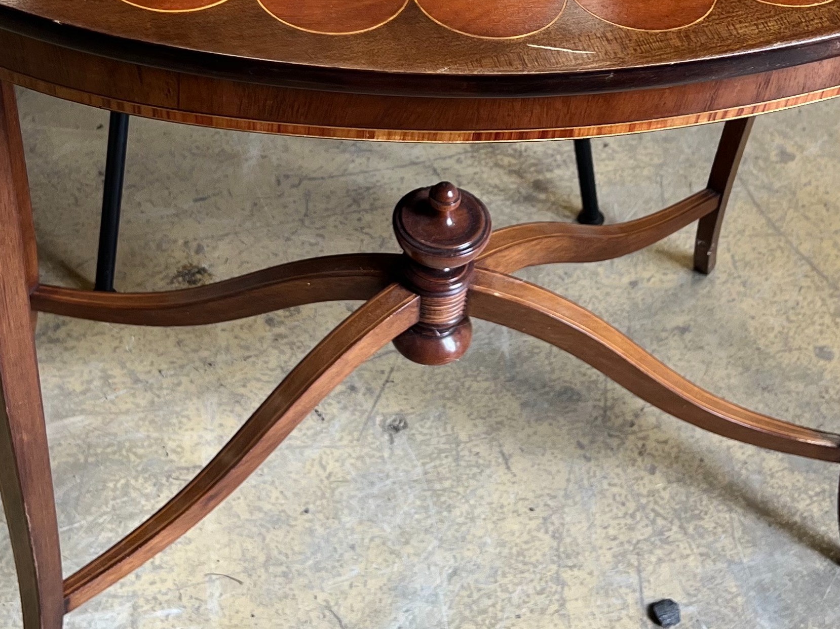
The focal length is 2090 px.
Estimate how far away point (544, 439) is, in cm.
179.7
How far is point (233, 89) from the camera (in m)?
1.152
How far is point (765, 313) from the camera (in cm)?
194.2
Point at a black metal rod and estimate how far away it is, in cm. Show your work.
Position in the image: (111, 202)
Edge pixels: (103, 291), (118, 112)
Apparent span = √((118 − 103)² + (291 − 112)²) = 180 px
Physical span ≈ 15.5 cm
Distance from the camera = focal length × physical span / apparent span = 2090 × 15.5 / 180 = 180.0 cm
